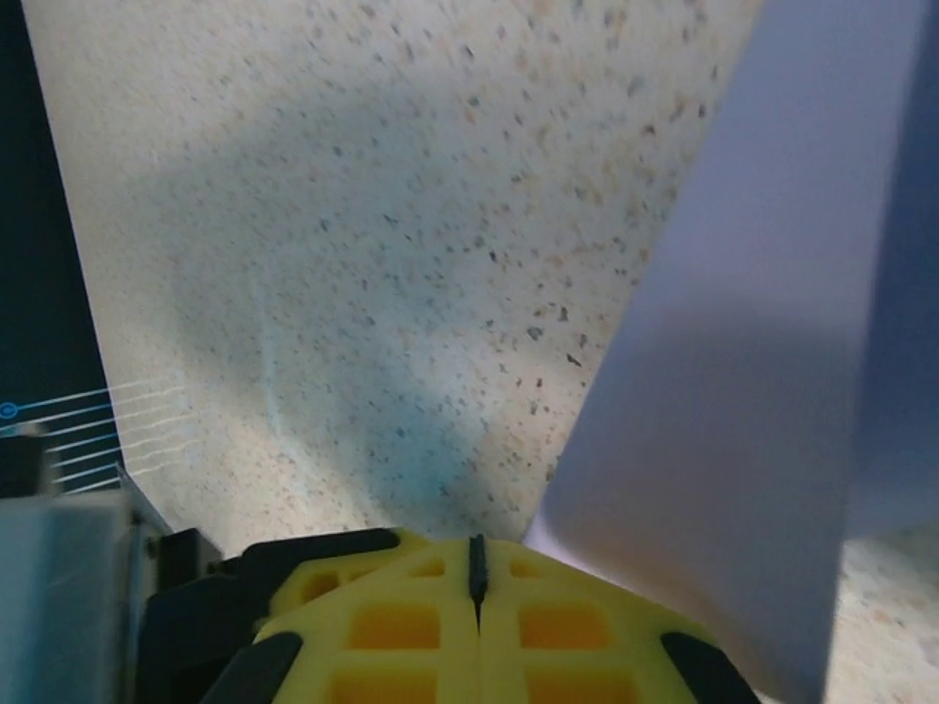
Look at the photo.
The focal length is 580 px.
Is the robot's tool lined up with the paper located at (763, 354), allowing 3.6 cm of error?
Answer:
No
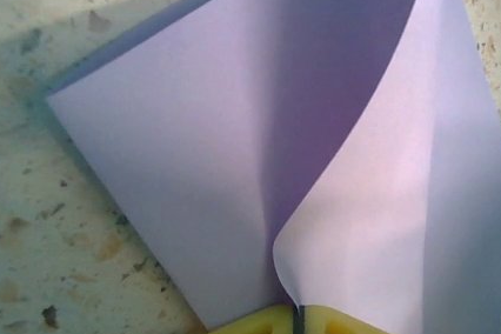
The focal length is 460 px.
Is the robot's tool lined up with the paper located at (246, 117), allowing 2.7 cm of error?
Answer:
No
